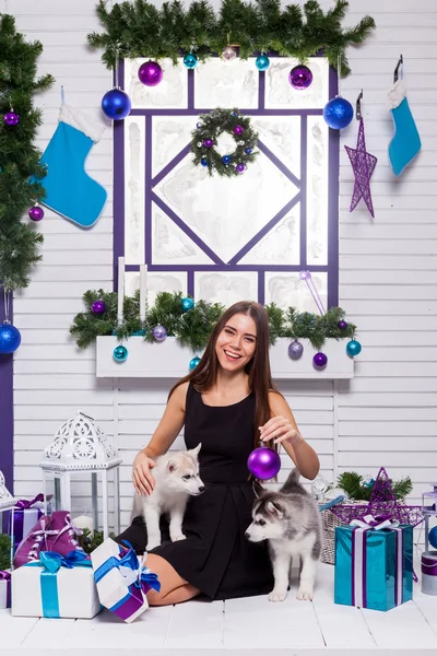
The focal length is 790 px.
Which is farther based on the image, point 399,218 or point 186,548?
point 399,218

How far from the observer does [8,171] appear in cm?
419

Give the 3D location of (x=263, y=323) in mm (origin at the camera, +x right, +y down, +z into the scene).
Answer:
(195, -21, 3377)

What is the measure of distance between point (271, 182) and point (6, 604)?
2575mm

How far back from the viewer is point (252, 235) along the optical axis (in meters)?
4.41

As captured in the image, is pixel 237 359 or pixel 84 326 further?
pixel 84 326

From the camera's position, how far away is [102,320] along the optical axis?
4.23 metres

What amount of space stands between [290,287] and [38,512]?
1.81m

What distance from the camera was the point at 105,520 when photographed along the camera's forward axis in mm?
3568

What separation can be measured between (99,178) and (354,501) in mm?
2204

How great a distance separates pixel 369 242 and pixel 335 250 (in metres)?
0.19

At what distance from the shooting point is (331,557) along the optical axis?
149 inches

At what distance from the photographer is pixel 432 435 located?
4.35m

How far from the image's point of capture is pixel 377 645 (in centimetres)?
263

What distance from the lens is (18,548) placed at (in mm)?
3225

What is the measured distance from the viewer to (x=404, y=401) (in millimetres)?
4352

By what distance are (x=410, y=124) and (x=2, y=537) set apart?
9.61 feet

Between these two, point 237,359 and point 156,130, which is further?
point 156,130

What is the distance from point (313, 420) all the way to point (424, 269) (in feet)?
3.42

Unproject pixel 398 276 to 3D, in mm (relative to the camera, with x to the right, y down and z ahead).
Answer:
(1000, -289, 4367)

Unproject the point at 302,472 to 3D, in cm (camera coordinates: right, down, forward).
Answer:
(35, 60, 326)
